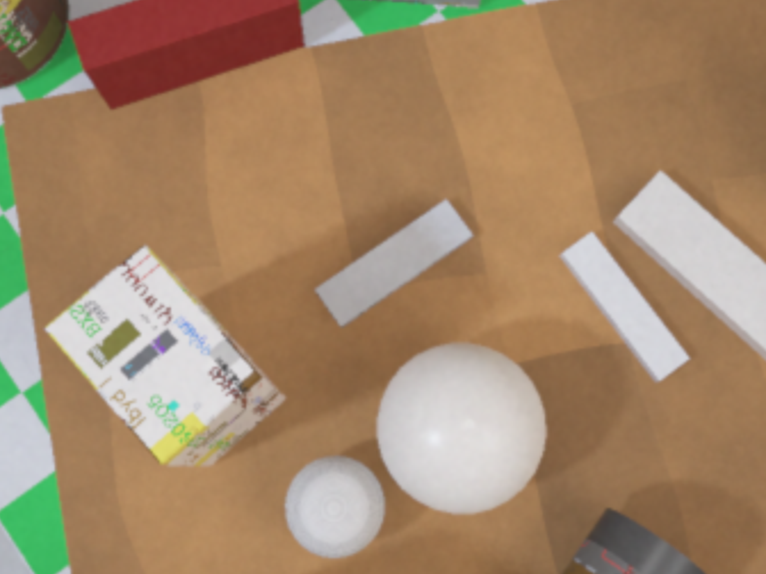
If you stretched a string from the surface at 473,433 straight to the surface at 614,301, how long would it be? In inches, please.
4 in.

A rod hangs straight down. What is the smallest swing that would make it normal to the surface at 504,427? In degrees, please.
25°.

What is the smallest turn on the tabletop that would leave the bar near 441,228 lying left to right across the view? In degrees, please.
35°.

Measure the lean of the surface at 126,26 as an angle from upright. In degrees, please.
90°.

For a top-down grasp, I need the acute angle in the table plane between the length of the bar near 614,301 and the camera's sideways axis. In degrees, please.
54°.

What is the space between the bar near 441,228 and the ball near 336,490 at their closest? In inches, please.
2 in.

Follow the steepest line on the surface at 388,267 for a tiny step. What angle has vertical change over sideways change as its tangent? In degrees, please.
0°.

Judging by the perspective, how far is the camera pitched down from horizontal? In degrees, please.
80°.

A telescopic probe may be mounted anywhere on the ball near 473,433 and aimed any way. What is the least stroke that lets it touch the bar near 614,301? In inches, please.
2 in.

